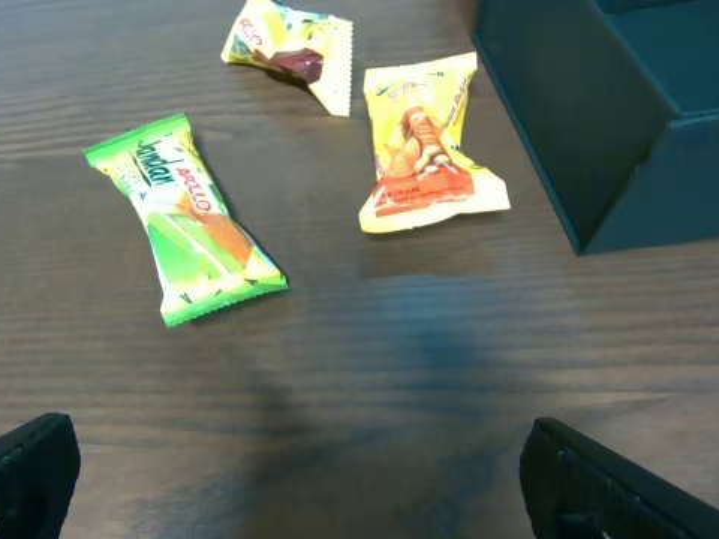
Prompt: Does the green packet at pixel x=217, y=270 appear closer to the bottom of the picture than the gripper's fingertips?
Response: No.

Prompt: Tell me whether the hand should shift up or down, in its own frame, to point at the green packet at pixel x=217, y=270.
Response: In the gripper frame, the vertical direction toward the green packet at pixel x=217, y=270 is down.

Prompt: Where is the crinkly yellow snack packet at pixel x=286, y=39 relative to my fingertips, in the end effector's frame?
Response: Go 0.5 cm left, 6.9 cm up and 25.2 cm forward.

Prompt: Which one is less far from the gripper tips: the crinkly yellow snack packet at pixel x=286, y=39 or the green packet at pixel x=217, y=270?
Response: The green packet is the nearer one.

